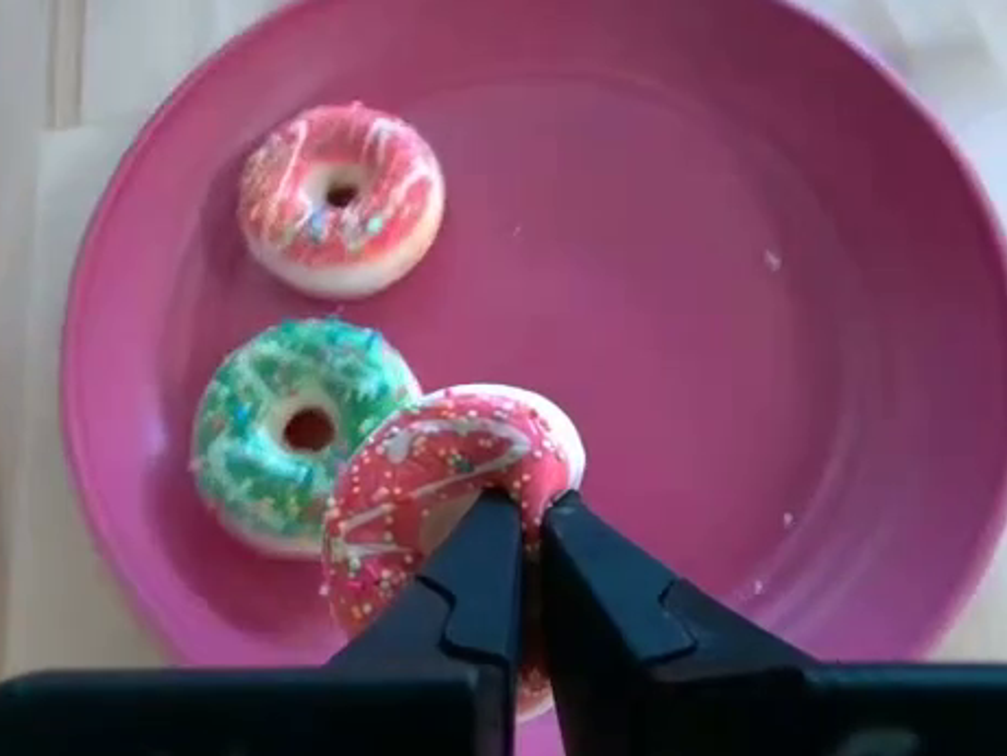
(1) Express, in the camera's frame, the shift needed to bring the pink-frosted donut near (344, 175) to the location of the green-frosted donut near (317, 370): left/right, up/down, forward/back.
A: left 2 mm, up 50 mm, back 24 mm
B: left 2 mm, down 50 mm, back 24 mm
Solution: B: left 2 mm, down 50 mm, back 24 mm
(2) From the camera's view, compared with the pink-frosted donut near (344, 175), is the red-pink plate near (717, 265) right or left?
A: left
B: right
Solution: B: right
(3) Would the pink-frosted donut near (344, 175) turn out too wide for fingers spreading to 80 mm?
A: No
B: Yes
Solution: A: No
